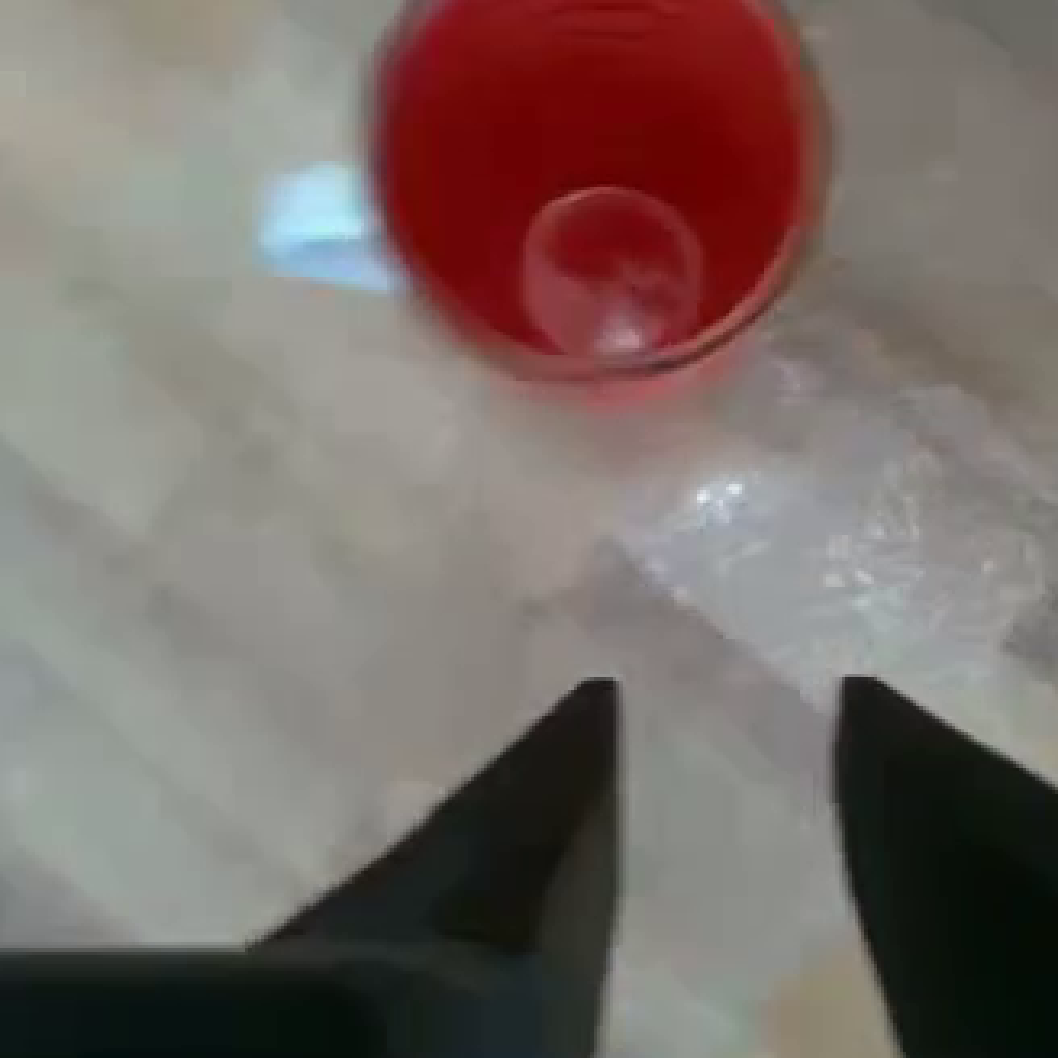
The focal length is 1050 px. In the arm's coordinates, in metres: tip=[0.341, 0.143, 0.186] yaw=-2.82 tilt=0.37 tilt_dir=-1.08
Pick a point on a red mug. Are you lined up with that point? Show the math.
Red mug: pixel (649, 230)
Spot straight below the gripper: (723, 621)
Error right in the picture ≈ -0.020 m
Error up in the picture ≈ 0.110 m
Picture right, in the arm's axes = (cos(yaw), sin(yaw)) = (cos(-2.82), sin(-2.82)) = (-0.949, -0.316)
Picture up, in the arm's axes = (-sin(yaw), cos(yaw)) = (0.316, -0.949)
Move = error right × picture right + error up × picture up = -0.020 × (-0.949, -0.316) + 0.110 × (0.316, -0.949) = (0.054, -0.098) m
Target = tip + move = (0.341, 0.143) + (0.054, -0.098) = (0.395, 0.045) m
Distance to move = √(0.054² + (-0.098)²) = 0.112 m
Lined up (within 0.02 m)? 0.112 ≥ 0.02, so no
